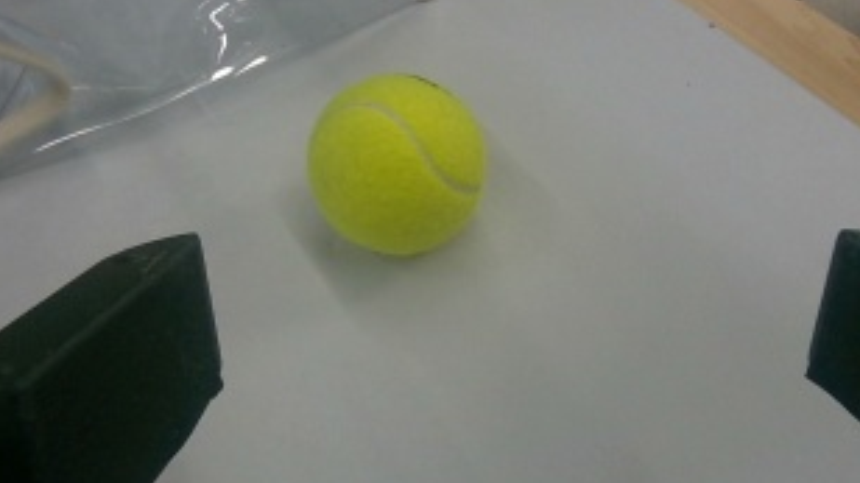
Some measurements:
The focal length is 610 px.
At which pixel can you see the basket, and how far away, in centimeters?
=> This photo doesn't show any basket.
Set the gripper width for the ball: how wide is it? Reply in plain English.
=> From the image, the width of the ball is estimated at 6.2 cm.
